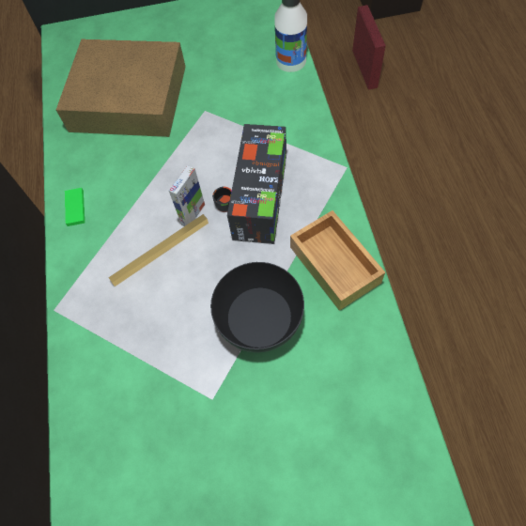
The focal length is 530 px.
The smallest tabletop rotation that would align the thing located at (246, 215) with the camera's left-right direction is 83°.
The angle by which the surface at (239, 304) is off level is 1°.
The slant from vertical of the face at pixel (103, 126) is 0°.
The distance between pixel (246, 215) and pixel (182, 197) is 9.9 centimetres.
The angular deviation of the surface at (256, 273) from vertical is 18°.
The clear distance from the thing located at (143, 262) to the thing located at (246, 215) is 4.2 centimetres.
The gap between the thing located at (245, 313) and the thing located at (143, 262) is 11.5 centimetres.
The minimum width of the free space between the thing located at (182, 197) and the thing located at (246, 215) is 5.4 centimetres.
